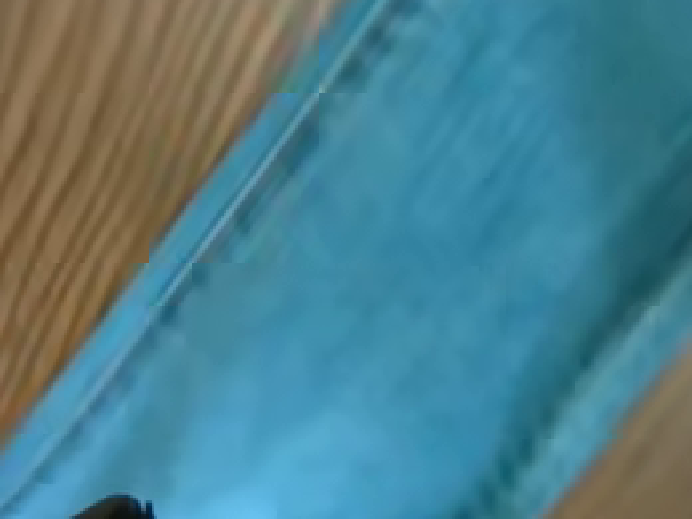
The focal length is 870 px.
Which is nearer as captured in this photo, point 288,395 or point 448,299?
point 448,299

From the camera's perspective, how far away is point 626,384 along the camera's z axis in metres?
0.262

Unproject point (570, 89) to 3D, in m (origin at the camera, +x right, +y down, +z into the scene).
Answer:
(0.059, -0.045, 0.221)

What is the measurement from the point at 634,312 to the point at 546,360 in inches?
1.31

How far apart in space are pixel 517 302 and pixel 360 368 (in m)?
0.061

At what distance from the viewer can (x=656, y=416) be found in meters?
0.265

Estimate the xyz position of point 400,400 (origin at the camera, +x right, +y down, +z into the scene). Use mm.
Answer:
(19, 47, 294)

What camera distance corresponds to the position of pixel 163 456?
34.4 centimetres

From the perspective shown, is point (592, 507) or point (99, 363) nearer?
point (592, 507)

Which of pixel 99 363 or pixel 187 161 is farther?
pixel 99 363

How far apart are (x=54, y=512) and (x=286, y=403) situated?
0.434 ft

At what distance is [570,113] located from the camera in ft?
0.734

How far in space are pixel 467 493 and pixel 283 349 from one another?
0.083m

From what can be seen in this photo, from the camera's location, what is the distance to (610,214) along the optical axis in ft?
0.771

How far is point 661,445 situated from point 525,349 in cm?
5.6

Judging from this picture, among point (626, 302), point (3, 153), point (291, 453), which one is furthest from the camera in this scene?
point (291, 453)

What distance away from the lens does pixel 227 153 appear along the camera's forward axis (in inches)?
10.40

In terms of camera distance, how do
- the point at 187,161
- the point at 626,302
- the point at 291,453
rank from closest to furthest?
the point at 626,302 < the point at 187,161 < the point at 291,453

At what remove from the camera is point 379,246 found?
0.868 feet

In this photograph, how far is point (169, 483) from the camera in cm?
35.0

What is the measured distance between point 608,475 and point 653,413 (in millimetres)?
31

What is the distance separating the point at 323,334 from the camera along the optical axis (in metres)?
0.289

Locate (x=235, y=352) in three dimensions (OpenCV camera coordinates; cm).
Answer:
(-3.6, 3.1, 30.5)
